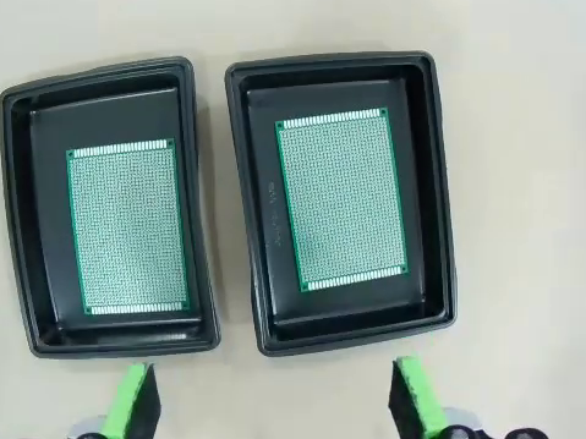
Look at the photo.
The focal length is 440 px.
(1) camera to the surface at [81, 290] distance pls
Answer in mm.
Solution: 293 mm
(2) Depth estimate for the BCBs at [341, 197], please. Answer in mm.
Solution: 304 mm
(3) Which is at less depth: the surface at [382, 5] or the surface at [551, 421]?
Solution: the surface at [382, 5]
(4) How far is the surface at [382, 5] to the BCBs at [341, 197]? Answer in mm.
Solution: 146 mm
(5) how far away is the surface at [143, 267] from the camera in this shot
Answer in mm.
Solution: 296 mm
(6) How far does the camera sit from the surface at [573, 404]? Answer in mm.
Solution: 345 mm
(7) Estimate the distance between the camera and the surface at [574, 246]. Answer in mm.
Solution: 328 mm
